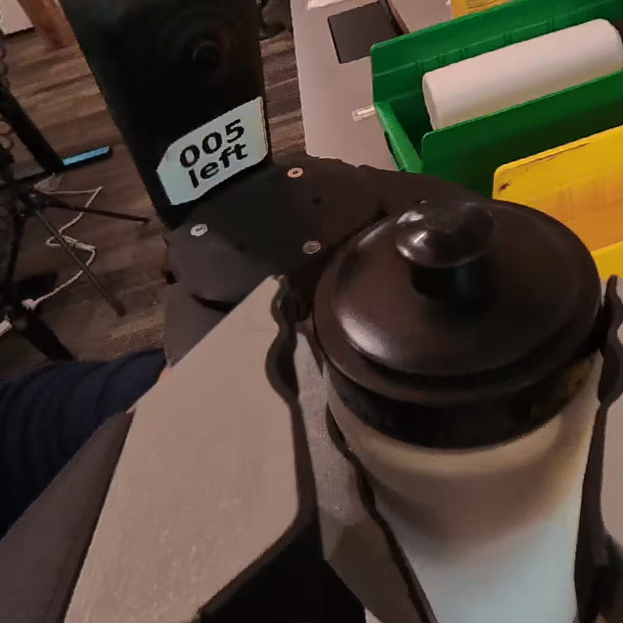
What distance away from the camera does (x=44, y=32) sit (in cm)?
508.6

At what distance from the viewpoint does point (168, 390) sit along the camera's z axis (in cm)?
10.1

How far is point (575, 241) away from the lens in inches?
4.75

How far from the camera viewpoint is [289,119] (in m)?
2.798

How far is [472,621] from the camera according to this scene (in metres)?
0.163

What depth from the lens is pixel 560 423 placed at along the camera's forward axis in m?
0.114

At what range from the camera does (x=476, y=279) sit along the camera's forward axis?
0.368ft

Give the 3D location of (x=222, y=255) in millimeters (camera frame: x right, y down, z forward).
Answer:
(-25, -18, 200)

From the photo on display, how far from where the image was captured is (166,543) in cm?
7.5

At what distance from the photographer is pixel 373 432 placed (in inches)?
4.91
